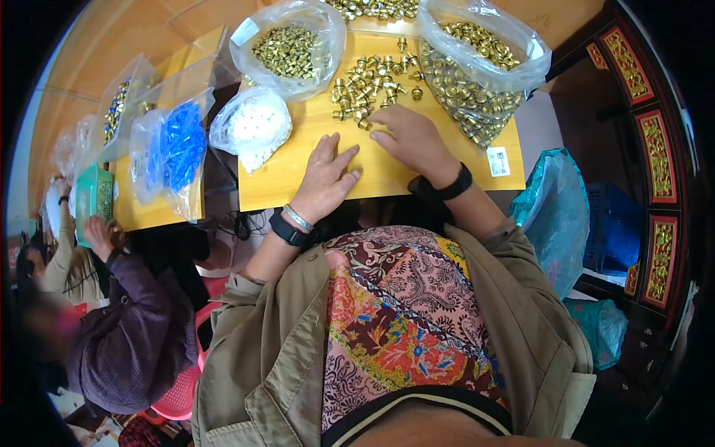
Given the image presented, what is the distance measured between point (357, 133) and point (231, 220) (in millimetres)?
751

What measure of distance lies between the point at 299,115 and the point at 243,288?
331 millimetres

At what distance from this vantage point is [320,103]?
394mm

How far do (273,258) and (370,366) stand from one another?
21.9 cm

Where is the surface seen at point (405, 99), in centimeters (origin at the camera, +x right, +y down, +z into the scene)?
(9.9, -25.2, 38.4)

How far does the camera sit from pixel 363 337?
0.181 metres

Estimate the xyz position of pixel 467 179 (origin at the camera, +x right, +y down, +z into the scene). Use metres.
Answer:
(0.163, -0.071, 0.298)

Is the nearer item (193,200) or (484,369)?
(484,369)

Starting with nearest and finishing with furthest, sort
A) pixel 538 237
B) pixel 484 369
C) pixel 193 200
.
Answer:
pixel 484 369 < pixel 193 200 < pixel 538 237

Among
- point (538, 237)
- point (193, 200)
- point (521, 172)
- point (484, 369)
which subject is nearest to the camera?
point (484, 369)

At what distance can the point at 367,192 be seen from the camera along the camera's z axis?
15.71 inches

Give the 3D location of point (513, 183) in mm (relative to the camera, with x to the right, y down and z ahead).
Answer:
(326, -94, 380)

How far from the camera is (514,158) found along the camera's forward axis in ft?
1.235

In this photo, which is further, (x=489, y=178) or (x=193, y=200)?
(x=193, y=200)

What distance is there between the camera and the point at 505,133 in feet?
1.217

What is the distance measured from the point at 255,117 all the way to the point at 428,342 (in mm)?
423

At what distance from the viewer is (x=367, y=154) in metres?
0.402

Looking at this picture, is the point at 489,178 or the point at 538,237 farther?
the point at 538,237

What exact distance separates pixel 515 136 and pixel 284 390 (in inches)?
22.15

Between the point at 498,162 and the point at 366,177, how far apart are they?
0.895 feet

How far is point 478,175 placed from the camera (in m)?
0.386

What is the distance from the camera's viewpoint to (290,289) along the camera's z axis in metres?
0.225

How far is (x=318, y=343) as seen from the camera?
16.3 centimetres
